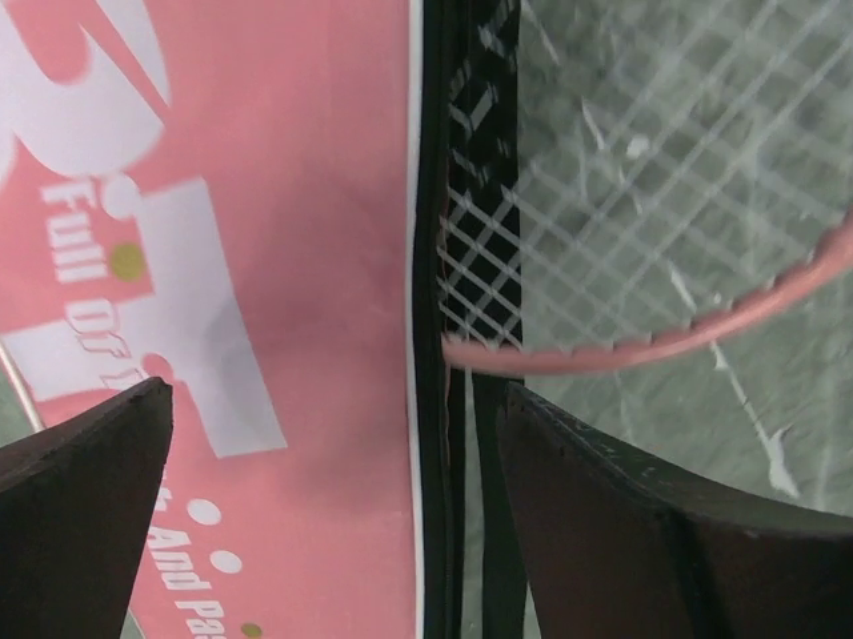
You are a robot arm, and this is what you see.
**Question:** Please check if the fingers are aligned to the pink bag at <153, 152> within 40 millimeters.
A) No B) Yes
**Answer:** A) No

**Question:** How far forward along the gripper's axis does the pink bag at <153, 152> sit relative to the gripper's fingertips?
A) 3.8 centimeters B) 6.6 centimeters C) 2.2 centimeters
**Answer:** B) 6.6 centimeters

